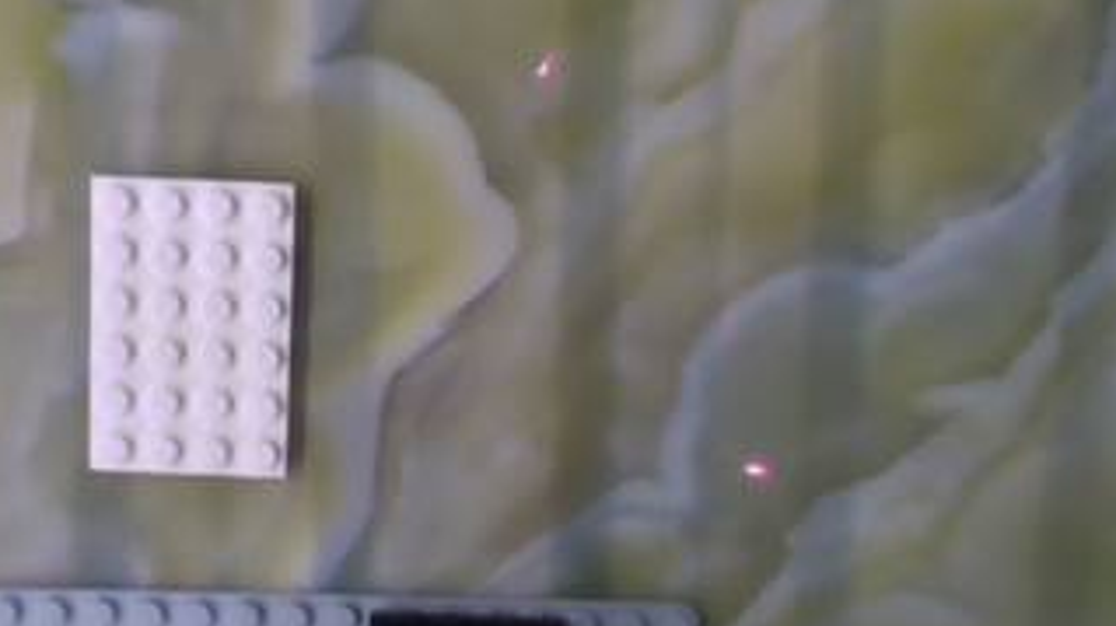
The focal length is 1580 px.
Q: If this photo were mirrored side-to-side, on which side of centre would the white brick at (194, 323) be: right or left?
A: right
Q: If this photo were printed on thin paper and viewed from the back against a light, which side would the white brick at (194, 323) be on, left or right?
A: right
